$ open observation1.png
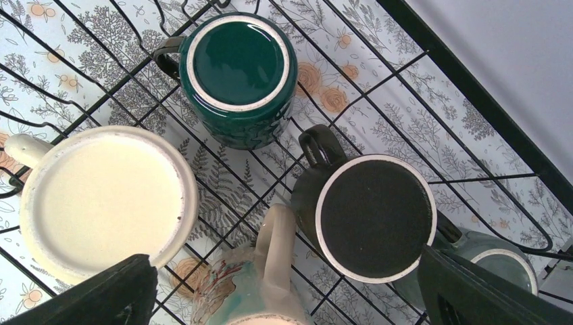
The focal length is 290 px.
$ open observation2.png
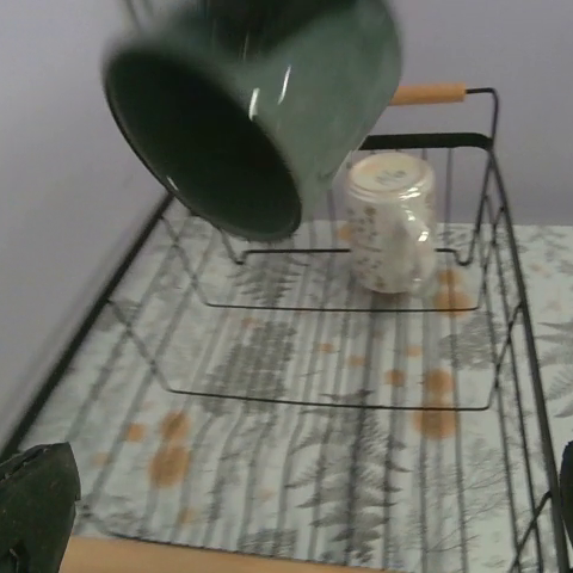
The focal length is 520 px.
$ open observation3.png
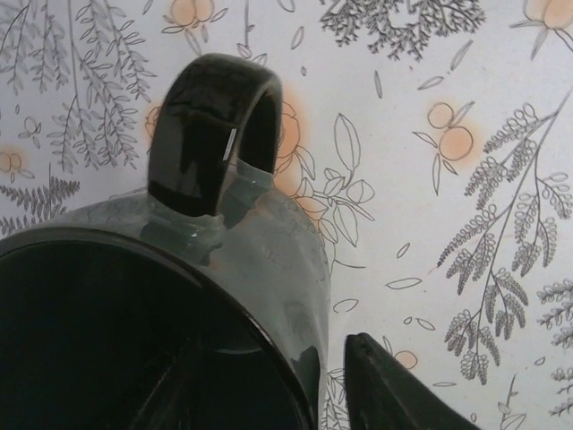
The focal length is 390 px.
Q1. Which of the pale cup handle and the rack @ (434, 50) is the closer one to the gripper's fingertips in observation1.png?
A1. The pale cup handle.

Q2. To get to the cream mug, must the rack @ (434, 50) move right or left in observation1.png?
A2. Left.

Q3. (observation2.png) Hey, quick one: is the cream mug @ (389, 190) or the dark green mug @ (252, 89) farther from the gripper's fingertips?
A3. The cream mug.

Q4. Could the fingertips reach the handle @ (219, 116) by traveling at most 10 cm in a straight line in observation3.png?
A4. Yep.

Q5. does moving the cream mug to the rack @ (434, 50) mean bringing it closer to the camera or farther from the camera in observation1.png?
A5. Farther.

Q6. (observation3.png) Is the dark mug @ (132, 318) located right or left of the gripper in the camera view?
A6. Left.

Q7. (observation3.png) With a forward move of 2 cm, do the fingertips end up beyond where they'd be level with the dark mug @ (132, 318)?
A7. Nope.

